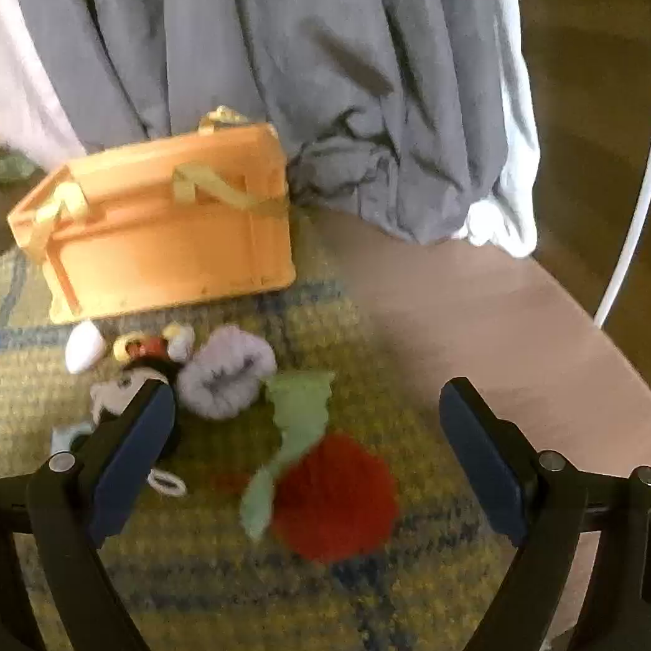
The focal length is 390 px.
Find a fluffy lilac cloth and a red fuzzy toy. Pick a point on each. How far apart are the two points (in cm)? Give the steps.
Fluffy lilac cloth: at (218, 384), depth ≈ 27.1 cm
Red fuzzy toy: at (335, 500), depth ≈ 17.6 cm
Offset across the image ≈ 8.8 cm
Depth offset = 27.1 − 17.6 = 9.5 cm
Straight-line distance = √(offset across the image² + depth offset²) = √(8.8² + 9.5²) = 12.9 cm
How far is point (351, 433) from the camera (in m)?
0.264
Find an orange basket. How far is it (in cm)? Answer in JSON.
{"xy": [180, 219], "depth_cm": 34.6}
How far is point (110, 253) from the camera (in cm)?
35.0
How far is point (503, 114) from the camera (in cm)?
38.5
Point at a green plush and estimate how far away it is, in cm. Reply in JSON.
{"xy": [300, 396], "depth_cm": 26.0}
